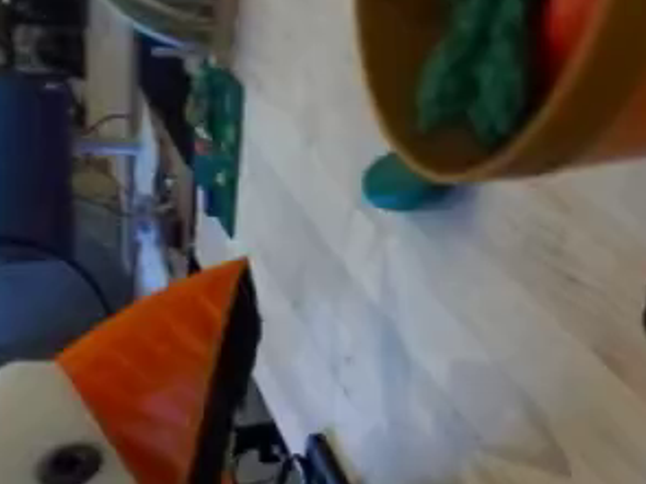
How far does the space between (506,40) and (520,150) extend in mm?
52

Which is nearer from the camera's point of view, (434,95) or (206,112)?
(434,95)

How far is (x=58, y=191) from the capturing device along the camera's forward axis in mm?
1870

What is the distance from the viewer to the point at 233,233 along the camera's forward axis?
2.874ft

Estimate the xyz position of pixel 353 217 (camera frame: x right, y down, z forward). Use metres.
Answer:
(0.023, -0.017, 0.565)

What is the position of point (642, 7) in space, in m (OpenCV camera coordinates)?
(0.069, -0.051, 0.165)

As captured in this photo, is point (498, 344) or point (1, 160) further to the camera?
point (1, 160)

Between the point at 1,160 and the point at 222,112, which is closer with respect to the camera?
the point at 222,112

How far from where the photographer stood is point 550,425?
1.165 feet

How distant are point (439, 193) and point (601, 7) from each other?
267 millimetres

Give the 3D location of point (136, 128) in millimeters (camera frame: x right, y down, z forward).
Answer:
(-435, -272, 2004)

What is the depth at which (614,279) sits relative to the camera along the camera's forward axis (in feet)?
1.018

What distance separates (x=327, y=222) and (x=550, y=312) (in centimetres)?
28.3

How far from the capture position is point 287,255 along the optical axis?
2.327 ft

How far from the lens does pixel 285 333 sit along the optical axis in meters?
0.728

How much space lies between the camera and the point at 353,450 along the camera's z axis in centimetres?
58.6

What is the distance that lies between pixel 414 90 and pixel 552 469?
0.192 metres

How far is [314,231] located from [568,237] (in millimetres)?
323

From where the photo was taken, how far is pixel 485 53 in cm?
24.0

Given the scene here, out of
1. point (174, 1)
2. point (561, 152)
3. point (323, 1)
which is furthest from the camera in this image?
point (174, 1)

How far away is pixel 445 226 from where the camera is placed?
441 mm

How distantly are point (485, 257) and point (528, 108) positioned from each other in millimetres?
179

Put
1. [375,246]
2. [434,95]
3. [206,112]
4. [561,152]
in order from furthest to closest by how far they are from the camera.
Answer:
[206,112]
[375,246]
[434,95]
[561,152]
